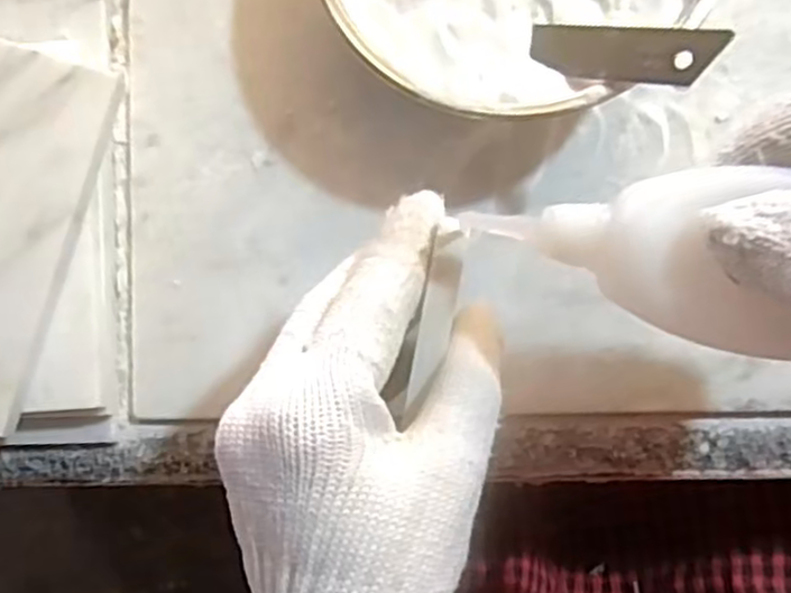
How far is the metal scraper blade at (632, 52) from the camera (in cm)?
27.7
